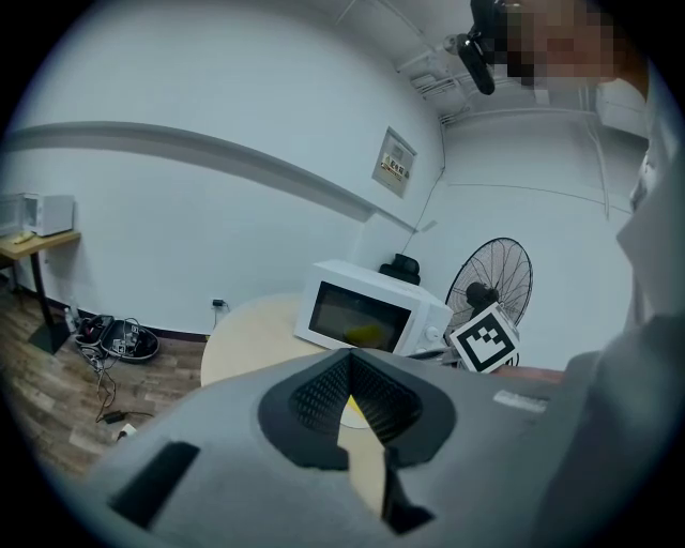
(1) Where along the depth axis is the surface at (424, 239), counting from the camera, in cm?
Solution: It's 172.0 centimeters away.
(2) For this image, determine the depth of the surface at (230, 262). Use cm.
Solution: 102.6 centimeters, roughly.
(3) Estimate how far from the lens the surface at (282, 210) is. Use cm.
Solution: Around 111.8 centimeters.
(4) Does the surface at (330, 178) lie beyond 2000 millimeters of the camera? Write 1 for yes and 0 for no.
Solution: 0
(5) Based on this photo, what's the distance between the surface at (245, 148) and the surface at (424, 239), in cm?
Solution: 184.0 centimeters or so.
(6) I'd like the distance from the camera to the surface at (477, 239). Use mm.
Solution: Its depth is about 1289 millimeters.
